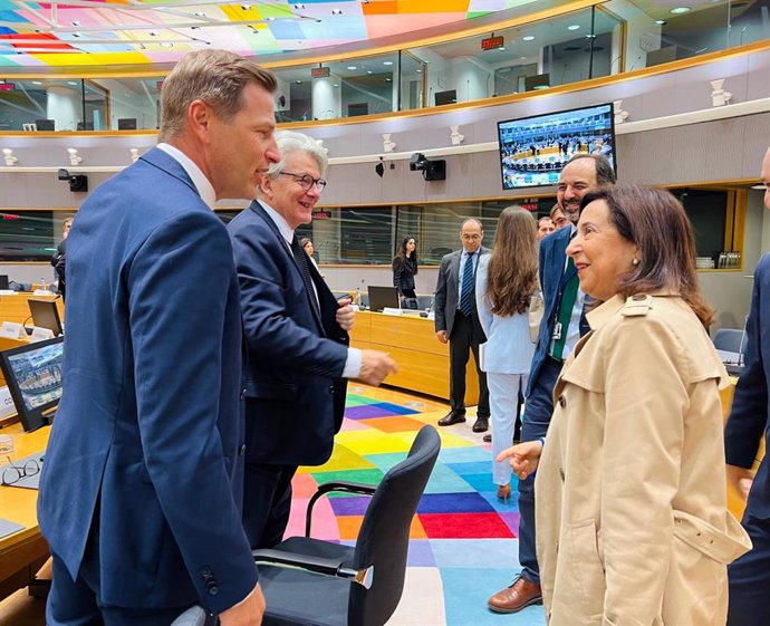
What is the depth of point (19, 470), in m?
2.12
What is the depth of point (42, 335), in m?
4.42
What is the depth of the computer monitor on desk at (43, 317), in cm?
518.8
